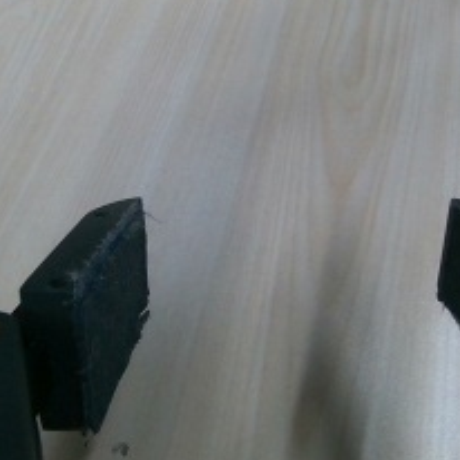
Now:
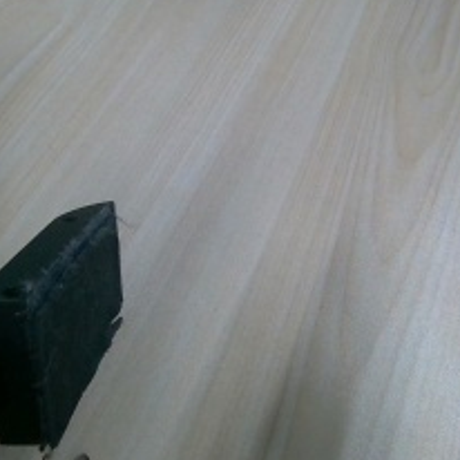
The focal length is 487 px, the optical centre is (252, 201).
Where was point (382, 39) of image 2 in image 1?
[302, 56]
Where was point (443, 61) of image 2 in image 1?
[367, 68]
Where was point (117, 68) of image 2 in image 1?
[32, 142]
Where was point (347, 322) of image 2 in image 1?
[294, 379]
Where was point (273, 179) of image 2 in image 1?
[203, 235]
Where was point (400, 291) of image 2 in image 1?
[346, 334]
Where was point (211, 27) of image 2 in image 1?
[124, 78]
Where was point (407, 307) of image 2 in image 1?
[355, 350]
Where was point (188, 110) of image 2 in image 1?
[109, 175]
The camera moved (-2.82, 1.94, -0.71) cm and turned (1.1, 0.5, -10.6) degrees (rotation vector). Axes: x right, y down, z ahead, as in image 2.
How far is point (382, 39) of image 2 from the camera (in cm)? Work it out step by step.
Same point in image 1: (302, 56)
Lens distortion: small
With the camera's turn undone = (302, 56) rotated by (-1.1, -0.5, 10.6) degrees = (322, 77)
Shift in x = 322 - 382 = -60 px
Pixels from centre = 322 - 252 = 70 px
Depth = (focal length * move right - pixels from centre * move ahead) / shift = (487 * (-2.82) - 70 * (-0.71)) / (-60) = (-1373.34 - (-49.7)) / (-60) = -1323.64 / (-60) = 22.1 cm
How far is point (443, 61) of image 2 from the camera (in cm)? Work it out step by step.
Same point in image 1: (367, 68)
Lens distortion: small
With the camera's turn undone = (367, 68) rotated by (-1.1, -0.5, 10.6) degrees = (383, 101)
Shift in x = 383 - 443 = -60 px
Pixels from centre = 383 - 252 = 131 px
Depth = (focal length * move right - pixels from centre * move ahead) / shift = (487 * (-2.82) - 131 * (-0.71)) / (-60) = (-1373.34 - (-93.01)) / (-60) = -1280.33 / (-60) = 21.3 cm
